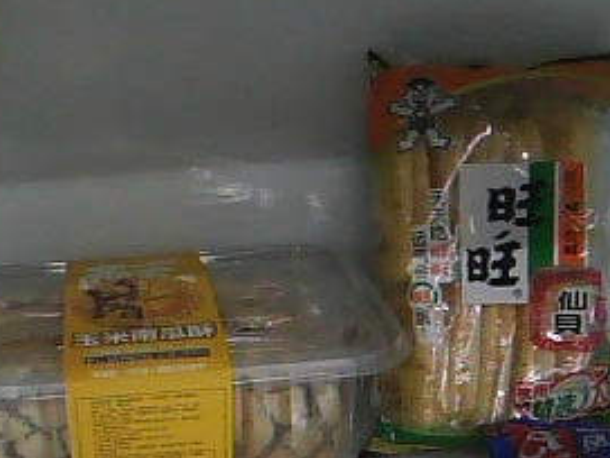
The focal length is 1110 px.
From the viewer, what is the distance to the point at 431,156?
0.573m

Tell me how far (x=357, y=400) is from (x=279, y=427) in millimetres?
43

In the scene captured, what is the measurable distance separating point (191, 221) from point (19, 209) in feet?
0.314

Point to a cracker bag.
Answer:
(494, 250)

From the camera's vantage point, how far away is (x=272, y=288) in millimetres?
558

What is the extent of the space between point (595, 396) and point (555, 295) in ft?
0.178

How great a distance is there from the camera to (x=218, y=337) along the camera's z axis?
49.4cm

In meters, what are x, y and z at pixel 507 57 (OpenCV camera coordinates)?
(0.104, -0.088, 0.608)

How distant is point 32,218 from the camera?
598mm

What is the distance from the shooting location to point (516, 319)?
1.879ft

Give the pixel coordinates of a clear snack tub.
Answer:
(146, 385)

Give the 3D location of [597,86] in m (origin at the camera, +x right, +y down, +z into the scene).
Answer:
(0.145, -0.070, 0.594)

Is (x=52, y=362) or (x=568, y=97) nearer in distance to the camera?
(x=52, y=362)

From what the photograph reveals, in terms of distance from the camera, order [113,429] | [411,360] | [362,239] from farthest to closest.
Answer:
[362,239]
[411,360]
[113,429]

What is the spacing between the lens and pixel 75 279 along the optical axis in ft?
1.837

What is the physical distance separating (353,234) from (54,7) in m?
0.202

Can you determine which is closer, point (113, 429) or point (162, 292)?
point (113, 429)

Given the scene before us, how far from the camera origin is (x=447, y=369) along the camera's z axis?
0.570 m

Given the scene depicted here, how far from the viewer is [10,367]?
18.75 inches
